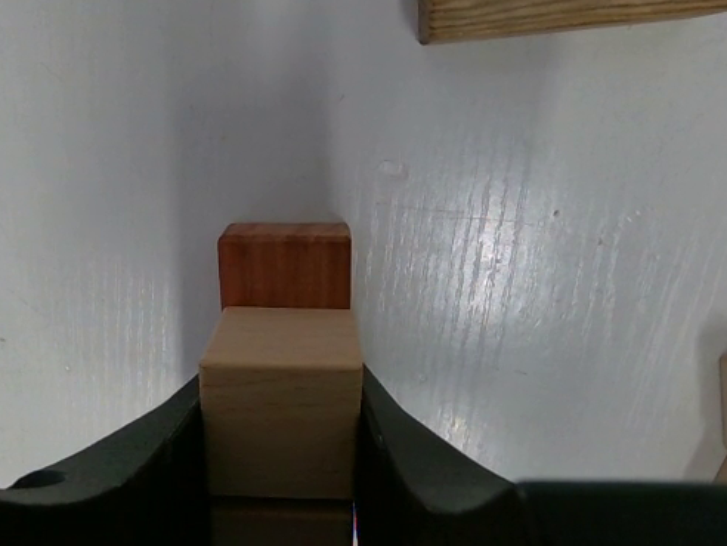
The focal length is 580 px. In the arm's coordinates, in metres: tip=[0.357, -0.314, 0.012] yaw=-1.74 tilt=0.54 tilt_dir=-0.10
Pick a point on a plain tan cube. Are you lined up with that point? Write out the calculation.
Plain tan cube: pixel (281, 369)
Going straight down, the gripper lands at: (288, 371)
Offset right in the image ≈ 0.003 m
Offset up in the image ≈ 0.021 m
Image right, in the arm's axes = (cos(yaw), sin(yaw)) = (cos(-1.74), sin(-1.74)) = (-0.168, -0.986)
Image up, in the arm's axes = (-sin(yaw), cos(yaw)) = (0.986, -0.168)
Move = offset right × image right + offset up × image up = 0.003 × (-0.168, -0.986) + 0.021 × (0.986, -0.168) = (0.020, -0.006) m
New position = tip + move = (0.357, -0.314) + (0.020, -0.006) = (0.377, -0.320) m
Length of the move = √(0.020² + (-0.006)²) = 0.021 m
Lined up (within 0.02 m)? 0.021 ≥ 0.02, so no
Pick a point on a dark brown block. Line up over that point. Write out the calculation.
Dark brown block: pixel (275, 265)
Going straight down, the gripper lands at: (288, 371)
Offset right in the image ≈ -0.001 m
Offset up in the image ≈ 0.031 m
Image right, in the arm's axes = (cos(yaw), sin(yaw)) = (cos(-1.74), sin(-1.74)) = (-0.168, -0.986)
Image up, in the arm's axes = (-sin(yaw), cos(yaw)) = (0.986, -0.168)
Move = offset right × image right + offset up × image up = -0.001 × (-0.168, -0.986) + 0.031 × (0.986, -0.168) = (0.031, -0.004) m
New position = tip + move = (0.357, -0.314) + (0.031, -0.004) = (0.388, -0.318) m
Length of the move = √(0.031² + (-0.004)²) = 0.031 m
Lined up already (within 0.02 m)? 0.031 ≥ 0.02, so no
